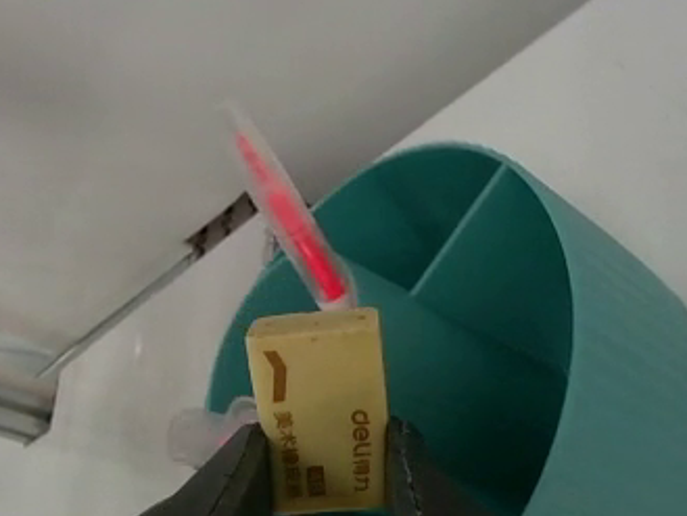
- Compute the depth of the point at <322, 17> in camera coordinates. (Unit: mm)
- roughly 420 millimeters
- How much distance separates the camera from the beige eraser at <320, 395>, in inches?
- roughly 5.3 inches
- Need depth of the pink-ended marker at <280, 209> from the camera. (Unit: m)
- roughly 0.190 meters
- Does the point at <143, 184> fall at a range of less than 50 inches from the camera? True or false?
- true
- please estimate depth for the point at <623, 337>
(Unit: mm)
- roughly 185 millimeters
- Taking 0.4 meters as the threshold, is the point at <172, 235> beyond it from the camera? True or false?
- true
